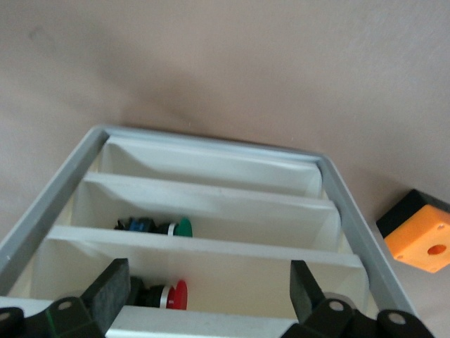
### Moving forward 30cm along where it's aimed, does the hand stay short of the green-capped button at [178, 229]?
No

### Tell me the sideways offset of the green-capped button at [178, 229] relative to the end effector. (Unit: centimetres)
4.1cm to the left

